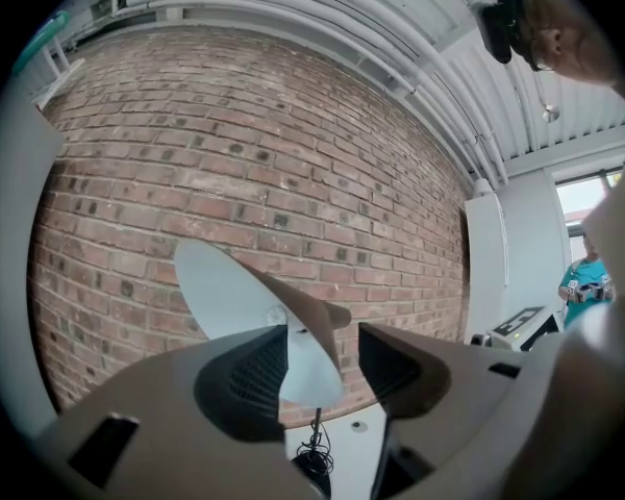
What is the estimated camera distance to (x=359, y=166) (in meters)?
0.54

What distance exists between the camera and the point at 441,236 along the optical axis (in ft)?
2.50

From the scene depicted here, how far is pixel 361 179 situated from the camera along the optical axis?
537 millimetres

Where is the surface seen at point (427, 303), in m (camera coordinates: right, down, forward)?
(0.569, 0.269, 0.647)

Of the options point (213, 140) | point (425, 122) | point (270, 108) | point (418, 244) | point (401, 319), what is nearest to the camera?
point (213, 140)

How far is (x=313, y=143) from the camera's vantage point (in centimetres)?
46.9

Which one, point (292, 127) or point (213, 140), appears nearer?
point (213, 140)

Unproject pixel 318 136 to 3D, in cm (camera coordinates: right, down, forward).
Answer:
(1.6, -39.5, 48.1)

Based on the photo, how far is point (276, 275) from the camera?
0.39 meters

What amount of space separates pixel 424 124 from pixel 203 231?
170.9 centimetres

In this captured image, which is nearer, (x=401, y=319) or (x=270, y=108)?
(x=270, y=108)

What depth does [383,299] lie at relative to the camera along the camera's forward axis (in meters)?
0.53

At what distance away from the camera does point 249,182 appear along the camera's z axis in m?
0.38

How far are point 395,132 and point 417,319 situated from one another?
98.7 centimetres

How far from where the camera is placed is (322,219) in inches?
17.94

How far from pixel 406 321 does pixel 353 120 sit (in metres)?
0.91

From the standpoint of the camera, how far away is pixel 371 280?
50.8cm

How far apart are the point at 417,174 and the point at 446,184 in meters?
0.47

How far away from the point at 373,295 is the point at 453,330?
3.007 ft

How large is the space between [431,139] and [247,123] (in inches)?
55.99

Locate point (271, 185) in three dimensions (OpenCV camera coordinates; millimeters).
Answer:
(-112, -173, 404)

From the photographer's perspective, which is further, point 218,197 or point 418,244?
point 418,244

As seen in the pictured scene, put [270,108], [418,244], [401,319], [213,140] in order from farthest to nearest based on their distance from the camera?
[418,244] → [401,319] → [270,108] → [213,140]
